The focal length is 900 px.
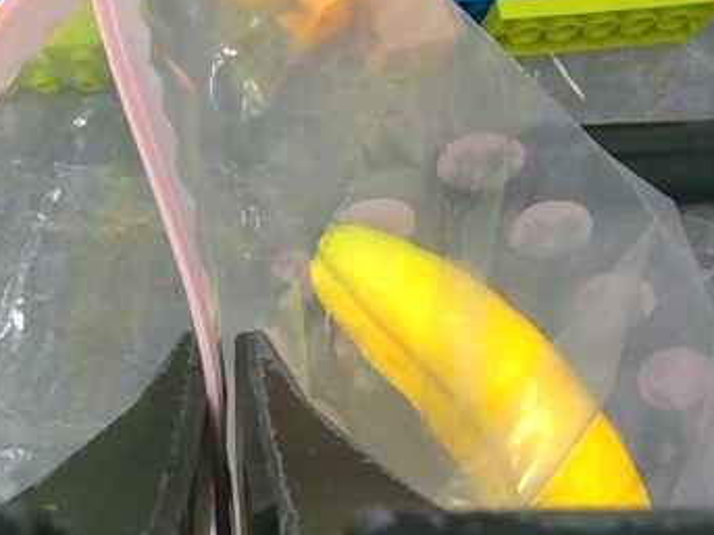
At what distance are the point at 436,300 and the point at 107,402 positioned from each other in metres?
0.123

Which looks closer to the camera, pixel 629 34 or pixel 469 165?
pixel 469 165

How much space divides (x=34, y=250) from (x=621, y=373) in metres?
0.220

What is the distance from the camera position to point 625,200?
0.358m

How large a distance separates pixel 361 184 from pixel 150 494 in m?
0.263

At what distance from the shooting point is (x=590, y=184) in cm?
35.4

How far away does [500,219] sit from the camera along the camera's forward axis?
35.1 cm

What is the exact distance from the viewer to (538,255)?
13.88 inches

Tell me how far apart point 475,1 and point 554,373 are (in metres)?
0.142

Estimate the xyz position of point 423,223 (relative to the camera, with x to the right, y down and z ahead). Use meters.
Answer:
(0.024, -0.017, 0.345)

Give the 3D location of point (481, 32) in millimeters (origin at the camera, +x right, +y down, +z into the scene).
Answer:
(47, -91, 356)

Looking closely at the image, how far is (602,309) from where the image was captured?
0.353 meters

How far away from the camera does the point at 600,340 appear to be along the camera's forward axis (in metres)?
0.349

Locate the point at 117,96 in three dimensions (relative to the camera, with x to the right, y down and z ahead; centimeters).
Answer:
(-9.3, -6.7, 34.0)

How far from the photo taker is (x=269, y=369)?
0.122 metres

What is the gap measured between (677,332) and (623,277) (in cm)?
2.8

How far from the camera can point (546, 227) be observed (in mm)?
354

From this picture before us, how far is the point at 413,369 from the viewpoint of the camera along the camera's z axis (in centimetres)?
31.9

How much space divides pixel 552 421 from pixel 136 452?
0.254 m
